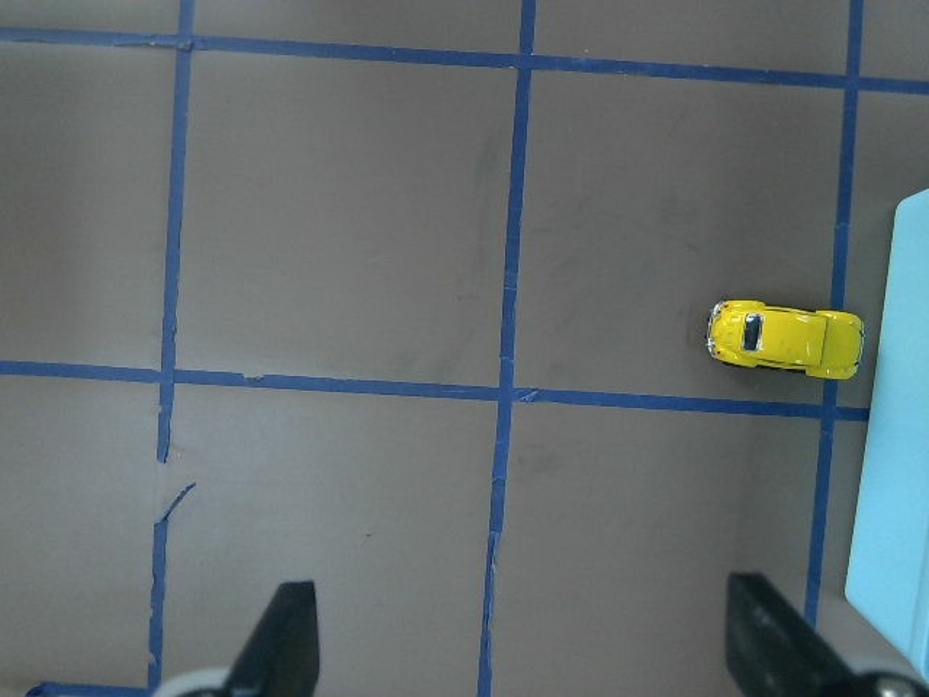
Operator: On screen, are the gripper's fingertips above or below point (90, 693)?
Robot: In the picture, the gripper's fingertips are above point (90, 693).
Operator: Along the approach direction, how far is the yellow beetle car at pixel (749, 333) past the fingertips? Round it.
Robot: 0.30 m from the fingertips.
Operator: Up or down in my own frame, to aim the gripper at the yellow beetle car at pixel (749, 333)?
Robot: You'd move up.
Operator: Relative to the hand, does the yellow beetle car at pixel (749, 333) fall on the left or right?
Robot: I'd say right.
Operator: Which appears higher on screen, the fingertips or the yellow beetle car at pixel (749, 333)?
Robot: In the 2D image, the yellow beetle car at pixel (749, 333) appears higher than the fingertips.
